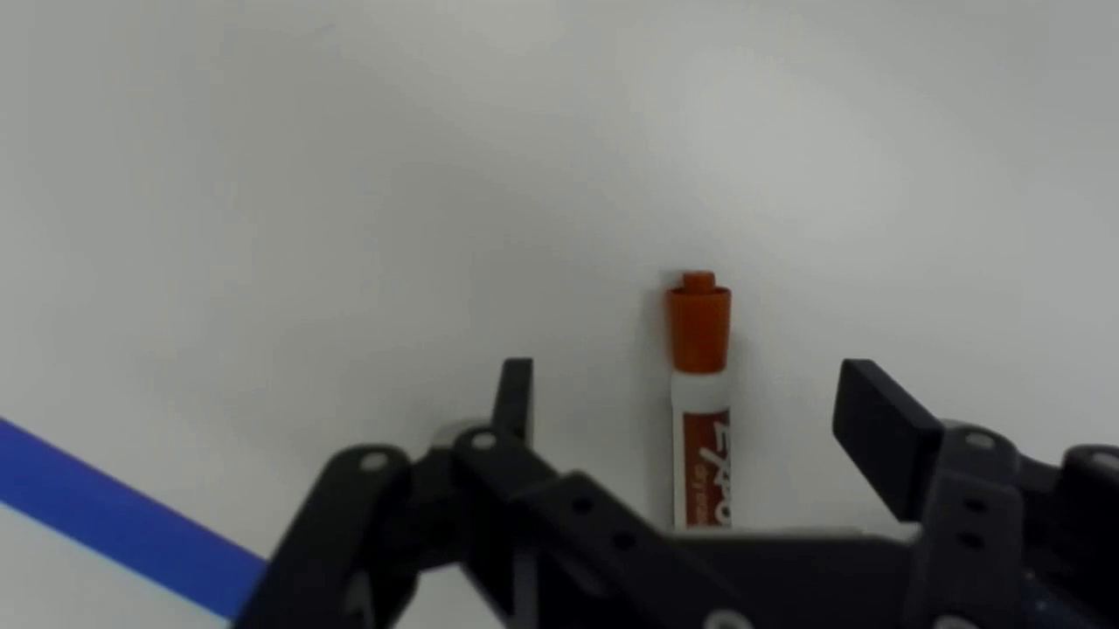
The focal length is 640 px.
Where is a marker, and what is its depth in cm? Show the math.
Position in the image: (697, 300)
Endpoints: (672, 400), (729, 399)
Span in the image = √((729 - 672)² + (400 - 399)²) = 57 px
Actual span ≈ 1.7 cm
Distance from the camera = focal length × actual span / span in the image = 640 × 1.7 / 57 = 19.1 cm
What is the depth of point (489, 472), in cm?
10.9
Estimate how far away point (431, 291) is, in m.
0.184
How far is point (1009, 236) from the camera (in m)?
0.191
